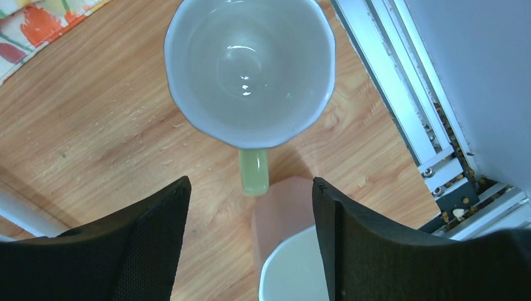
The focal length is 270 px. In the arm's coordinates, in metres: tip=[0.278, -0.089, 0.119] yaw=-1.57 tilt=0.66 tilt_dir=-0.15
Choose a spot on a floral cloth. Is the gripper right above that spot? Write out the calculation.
Floral cloth: pixel (36, 20)
Where the gripper would land: (251, 180)
Offset right in the picture ≈ -0.156 m
Offset up in the picture ≈ 0.102 m
Picture right, in the arm's axes = (cos(yaw), sin(yaw)) = (cos(-1.57), sin(-1.57)) = (0.001, -1.000)
Picture up, in the arm's axes = (-sin(yaw), cos(yaw)) = (1.000, 0.001)
Move = offset right × picture right + offset up × picture up = -0.156 × (0.001, -1.000) + 0.102 × (1.000, 0.001) = (0.102, 0.156) m
Target = tip + move = (0.278, -0.089) + (0.102, 0.156) = (0.380, 0.067) m
Distance to move = √(0.102² + 0.156²) = 0.186 m
Lined up (within 0.02 m)? 0.186 ≥ 0.02, so no
